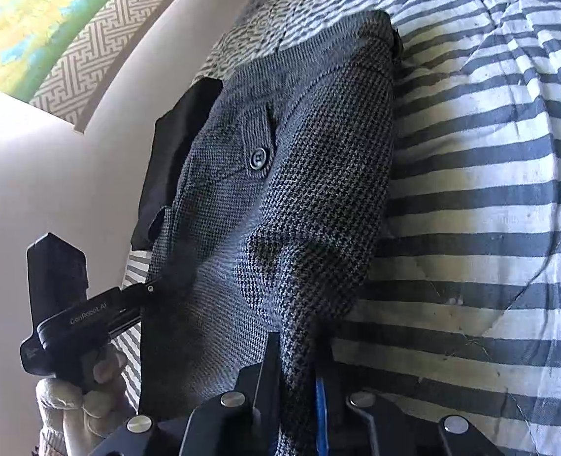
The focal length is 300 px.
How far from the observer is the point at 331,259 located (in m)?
0.113

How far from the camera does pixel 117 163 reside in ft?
1.964

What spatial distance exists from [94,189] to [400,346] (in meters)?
0.653

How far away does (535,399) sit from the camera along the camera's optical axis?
66mm

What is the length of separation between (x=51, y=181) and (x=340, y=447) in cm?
67.9

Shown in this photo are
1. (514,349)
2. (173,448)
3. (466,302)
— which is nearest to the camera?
(173,448)

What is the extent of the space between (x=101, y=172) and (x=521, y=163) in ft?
2.269

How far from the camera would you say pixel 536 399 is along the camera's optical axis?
66mm

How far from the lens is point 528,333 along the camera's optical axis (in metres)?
0.079

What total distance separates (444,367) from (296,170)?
104mm

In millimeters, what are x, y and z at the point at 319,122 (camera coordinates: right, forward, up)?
(17, 131, 48)

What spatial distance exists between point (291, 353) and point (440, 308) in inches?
2.63

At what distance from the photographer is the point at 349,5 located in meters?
0.268

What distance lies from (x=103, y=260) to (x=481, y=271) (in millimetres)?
670

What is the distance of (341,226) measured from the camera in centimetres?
11.5

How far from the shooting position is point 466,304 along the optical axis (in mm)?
104

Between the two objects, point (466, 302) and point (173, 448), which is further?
point (466, 302)

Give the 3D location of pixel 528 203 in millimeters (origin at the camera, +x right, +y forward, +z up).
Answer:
(102, 94, 13)

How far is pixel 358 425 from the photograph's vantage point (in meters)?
0.064

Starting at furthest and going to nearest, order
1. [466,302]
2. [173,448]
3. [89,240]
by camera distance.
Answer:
1. [89,240]
2. [466,302]
3. [173,448]

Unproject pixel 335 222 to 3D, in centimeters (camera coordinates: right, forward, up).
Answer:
(2.1, 11.5, 0.2)

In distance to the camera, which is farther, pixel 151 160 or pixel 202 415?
pixel 151 160

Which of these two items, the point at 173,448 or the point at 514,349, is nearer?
the point at 173,448
